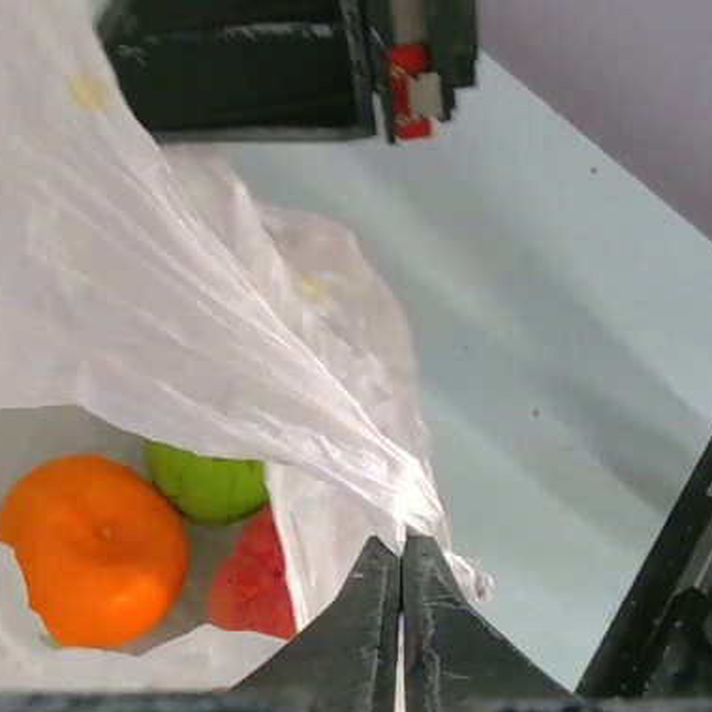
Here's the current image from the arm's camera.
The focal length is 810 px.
The depth of the green fruit @ (211, 487) is 37.8 cm.
The orange fruit @ (89, 526) and the green fruit @ (211, 487) are 5.9 cm apart.
The orange fruit @ (89, 526) has a width of 6.8 cm.
